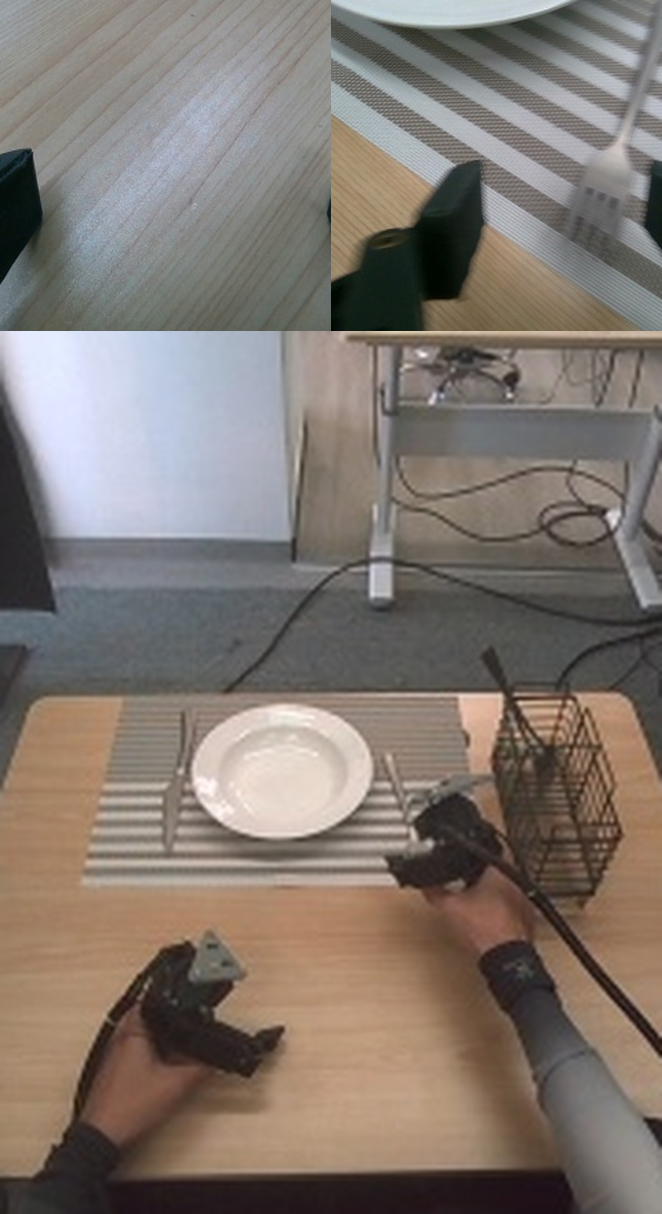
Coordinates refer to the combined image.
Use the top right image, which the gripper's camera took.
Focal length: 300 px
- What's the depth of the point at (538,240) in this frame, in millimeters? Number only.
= 130
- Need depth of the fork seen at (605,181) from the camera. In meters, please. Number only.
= 0.137
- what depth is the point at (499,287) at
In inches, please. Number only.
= 4.9
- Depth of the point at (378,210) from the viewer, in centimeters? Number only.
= 14.5
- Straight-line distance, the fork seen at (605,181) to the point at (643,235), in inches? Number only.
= 1.2
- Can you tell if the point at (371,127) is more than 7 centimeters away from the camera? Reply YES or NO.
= YES.
